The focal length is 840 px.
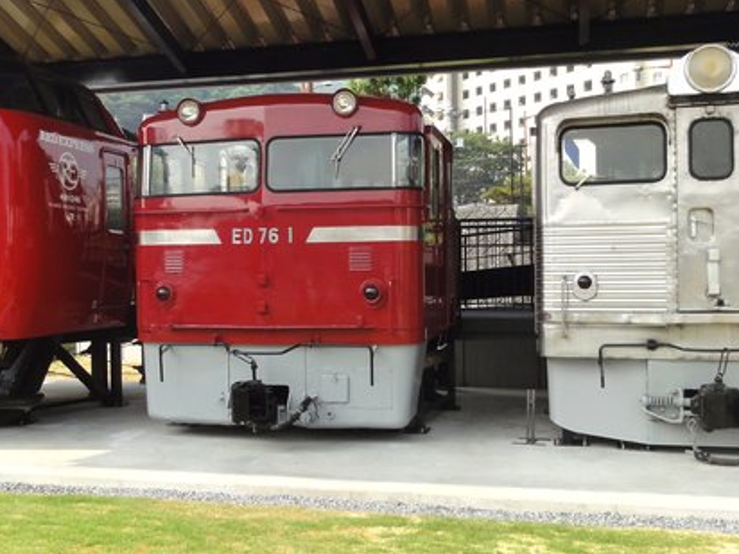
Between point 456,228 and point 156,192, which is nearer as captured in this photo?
point 156,192

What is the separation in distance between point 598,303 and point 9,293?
5.37 meters

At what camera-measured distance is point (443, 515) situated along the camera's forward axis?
18.3 feet

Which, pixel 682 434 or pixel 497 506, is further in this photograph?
pixel 682 434

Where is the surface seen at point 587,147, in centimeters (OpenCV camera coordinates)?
(186, -111, 728)

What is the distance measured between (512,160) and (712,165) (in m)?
5.66

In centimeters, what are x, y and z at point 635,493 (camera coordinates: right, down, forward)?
(184, 150, 589)

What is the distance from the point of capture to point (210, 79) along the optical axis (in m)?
12.5

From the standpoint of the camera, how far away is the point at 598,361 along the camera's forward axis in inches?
287

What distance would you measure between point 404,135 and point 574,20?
4.76 meters

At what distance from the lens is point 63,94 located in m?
9.42

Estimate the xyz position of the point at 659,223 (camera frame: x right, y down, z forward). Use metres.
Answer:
(2.39, -0.45, 7.05)

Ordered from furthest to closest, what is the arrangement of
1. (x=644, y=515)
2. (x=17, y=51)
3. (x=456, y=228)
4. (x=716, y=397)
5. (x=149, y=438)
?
(x=17, y=51)
(x=456, y=228)
(x=149, y=438)
(x=716, y=397)
(x=644, y=515)

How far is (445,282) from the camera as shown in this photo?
924cm

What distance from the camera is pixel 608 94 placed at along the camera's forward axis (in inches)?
286

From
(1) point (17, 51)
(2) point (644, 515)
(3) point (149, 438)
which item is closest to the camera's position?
(2) point (644, 515)

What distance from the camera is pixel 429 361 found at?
887 centimetres

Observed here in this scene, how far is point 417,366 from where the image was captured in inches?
301

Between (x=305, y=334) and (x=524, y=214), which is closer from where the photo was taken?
(x=305, y=334)

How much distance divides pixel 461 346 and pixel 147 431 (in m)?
4.93

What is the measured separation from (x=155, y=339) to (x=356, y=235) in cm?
217

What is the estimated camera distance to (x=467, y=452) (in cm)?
741

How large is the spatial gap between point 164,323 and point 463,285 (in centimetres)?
497
